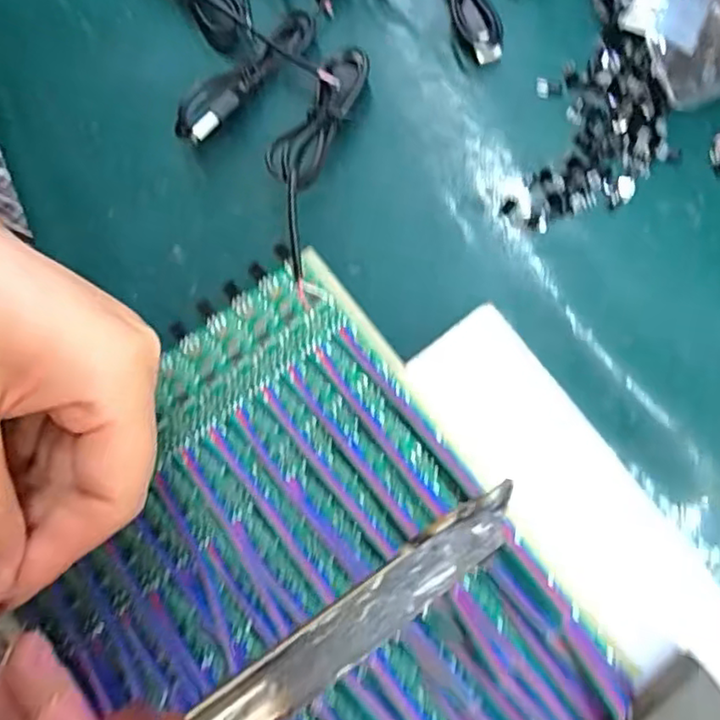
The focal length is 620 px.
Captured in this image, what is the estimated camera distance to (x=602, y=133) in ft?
0.886

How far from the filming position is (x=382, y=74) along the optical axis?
0.958 feet

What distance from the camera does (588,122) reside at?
27.2cm

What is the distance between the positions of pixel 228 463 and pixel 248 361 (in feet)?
0.122

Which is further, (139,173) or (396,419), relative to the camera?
(139,173)

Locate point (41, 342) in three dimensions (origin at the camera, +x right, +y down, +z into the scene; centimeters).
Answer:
(-7.8, -0.5, 16.8)

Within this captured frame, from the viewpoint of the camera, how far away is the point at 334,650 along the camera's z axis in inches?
5.70

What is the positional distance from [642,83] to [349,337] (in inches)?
7.12

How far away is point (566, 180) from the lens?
270mm

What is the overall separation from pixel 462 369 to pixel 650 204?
0.123m

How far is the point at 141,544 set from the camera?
0.242 m

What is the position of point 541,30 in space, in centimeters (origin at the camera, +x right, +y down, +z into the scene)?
(8.7, -15.8, 27.8)

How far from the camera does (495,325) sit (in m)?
0.235

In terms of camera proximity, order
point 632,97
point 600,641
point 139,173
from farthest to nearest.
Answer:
point 139,173
point 632,97
point 600,641

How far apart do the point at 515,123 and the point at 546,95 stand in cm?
2.1

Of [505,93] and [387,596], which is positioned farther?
[505,93]

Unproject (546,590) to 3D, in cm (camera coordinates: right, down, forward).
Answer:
(6.4, 7.8, 21.3)

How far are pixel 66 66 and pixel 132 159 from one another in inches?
2.31

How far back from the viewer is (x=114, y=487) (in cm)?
18.0

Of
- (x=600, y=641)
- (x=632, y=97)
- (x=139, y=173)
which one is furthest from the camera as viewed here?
(x=139, y=173)

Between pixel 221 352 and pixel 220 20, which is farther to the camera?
pixel 220 20

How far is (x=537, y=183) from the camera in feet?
0.892

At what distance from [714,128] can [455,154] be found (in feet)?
0.400
